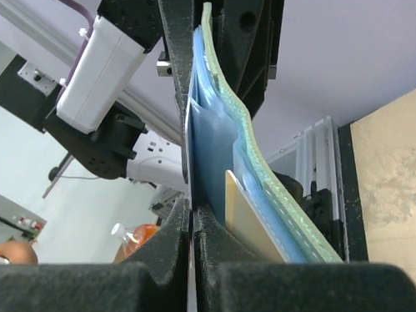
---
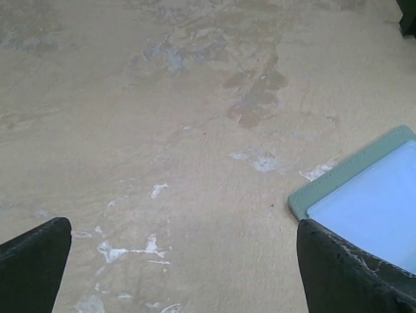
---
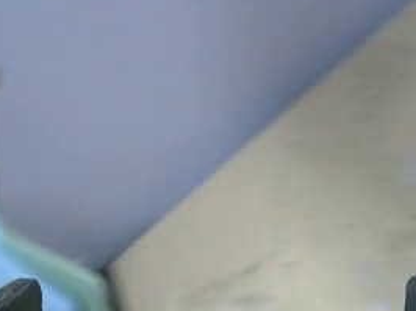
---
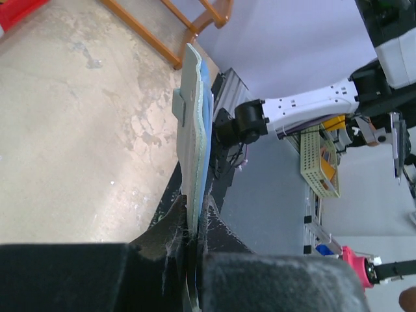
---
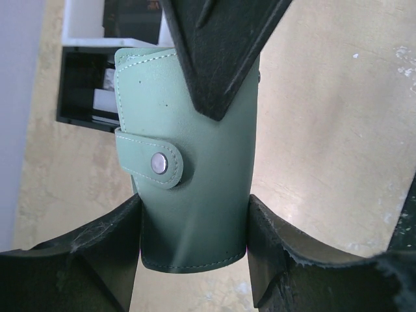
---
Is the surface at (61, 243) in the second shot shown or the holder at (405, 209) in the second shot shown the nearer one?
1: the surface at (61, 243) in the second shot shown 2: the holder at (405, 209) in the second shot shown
1
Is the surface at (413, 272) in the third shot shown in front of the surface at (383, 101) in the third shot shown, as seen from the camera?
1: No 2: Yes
2
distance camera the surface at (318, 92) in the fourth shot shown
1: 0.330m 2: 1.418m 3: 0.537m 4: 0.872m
3
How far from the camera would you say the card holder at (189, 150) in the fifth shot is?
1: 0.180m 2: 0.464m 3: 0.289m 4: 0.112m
4
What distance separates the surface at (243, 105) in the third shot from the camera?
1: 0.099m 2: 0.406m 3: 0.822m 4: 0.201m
3
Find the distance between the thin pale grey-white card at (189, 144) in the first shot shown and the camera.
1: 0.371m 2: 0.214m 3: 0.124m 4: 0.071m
3
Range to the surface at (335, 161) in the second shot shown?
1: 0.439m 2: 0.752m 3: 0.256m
3
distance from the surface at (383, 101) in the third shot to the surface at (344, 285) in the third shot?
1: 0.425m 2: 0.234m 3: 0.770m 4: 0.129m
2
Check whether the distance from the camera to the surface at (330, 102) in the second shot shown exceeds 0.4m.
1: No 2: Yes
1
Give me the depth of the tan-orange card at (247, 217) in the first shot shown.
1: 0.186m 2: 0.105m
2
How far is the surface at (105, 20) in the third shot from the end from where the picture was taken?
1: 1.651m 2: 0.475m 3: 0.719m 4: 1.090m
3
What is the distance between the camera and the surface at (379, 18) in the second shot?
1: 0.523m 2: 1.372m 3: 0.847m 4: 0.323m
4
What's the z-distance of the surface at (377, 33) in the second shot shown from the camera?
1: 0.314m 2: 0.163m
1
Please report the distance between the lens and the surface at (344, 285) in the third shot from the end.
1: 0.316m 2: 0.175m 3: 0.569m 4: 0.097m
3
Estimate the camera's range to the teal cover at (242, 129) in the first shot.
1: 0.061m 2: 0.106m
2
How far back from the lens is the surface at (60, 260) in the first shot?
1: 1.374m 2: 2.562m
2
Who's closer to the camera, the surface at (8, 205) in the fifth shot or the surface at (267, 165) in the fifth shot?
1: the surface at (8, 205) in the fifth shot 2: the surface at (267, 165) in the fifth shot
2
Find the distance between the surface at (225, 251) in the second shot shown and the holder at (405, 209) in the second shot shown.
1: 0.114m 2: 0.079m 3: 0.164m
1
